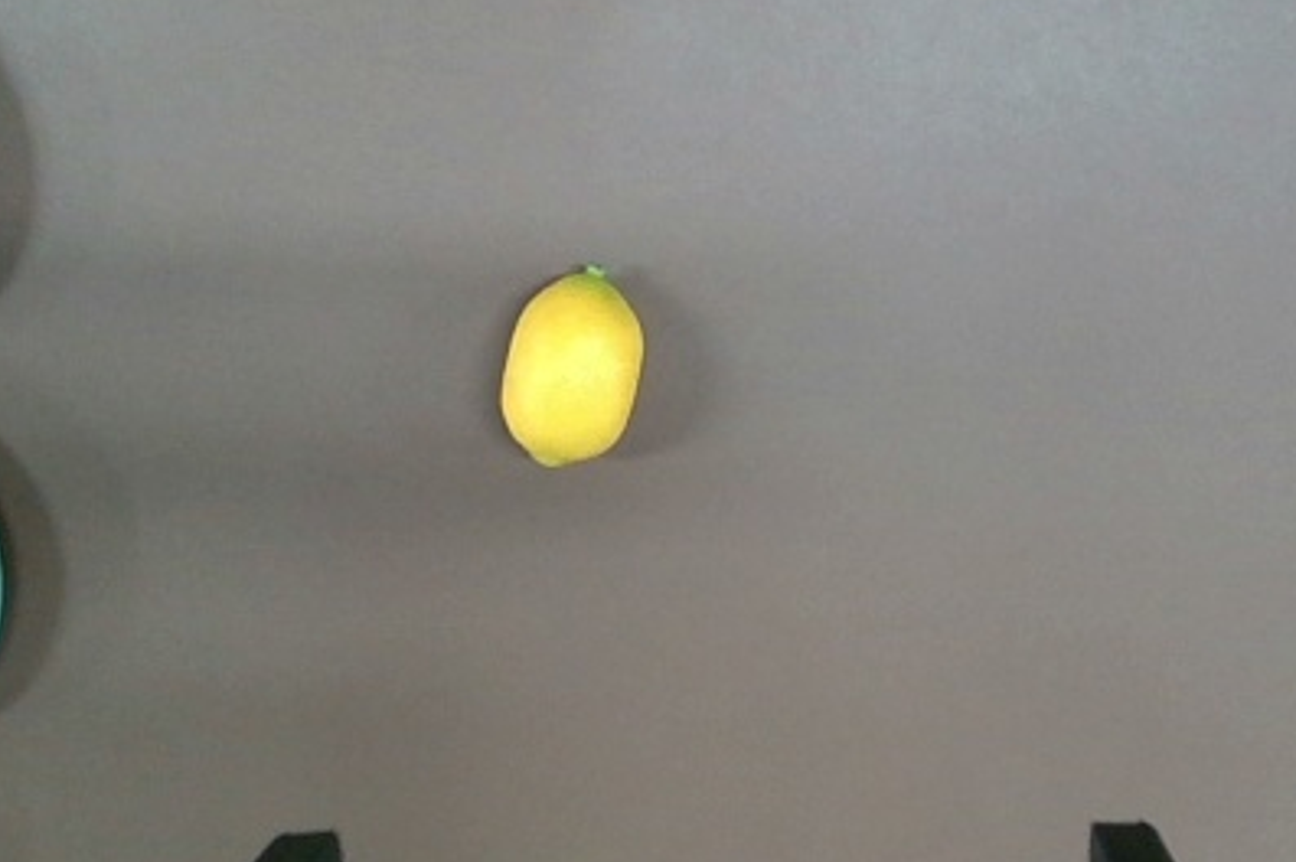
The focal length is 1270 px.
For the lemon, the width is 59 millimeters.
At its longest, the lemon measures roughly 93 millimeters.
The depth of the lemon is 547 millimeters.
